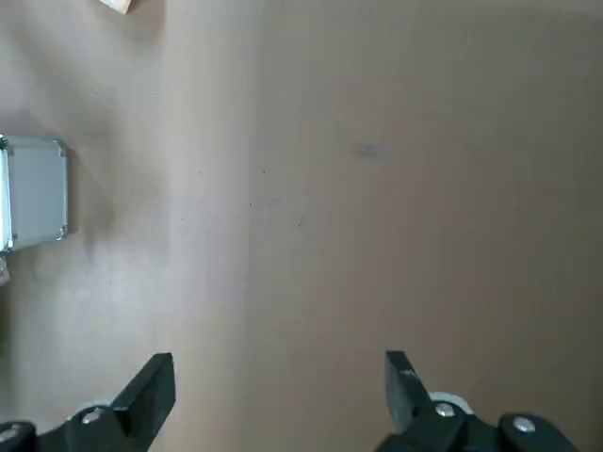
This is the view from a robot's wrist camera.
I want to know how far the point at 44,361 is from the camera. About 660 millimetres.
What's the spatial distance between the point at 505,347 and the point at 416,347? About 142 millimetres, straight-line.
Find the distance between the point at 481,102 and the point at 161,260. Straight line: 562 millimetres.
Is the point at 280,353 in front of the point at 481,102, as seen from the camera? (Y/N) N
From this vantage point, how far off is the point at 584,150? The camera is 535 millimetres from the point at 584,150.
Length of the straight line joining the point at 44,361 and the point at 584,150? Straight line: 965 millimetres.
If I'm looking through this camera, how far away is the point at 505,347? Maybe 590 millimetres.
Estimate how far from the lens the point at 161,260 is. The point at 161,260 sits about 612 millimetres away.
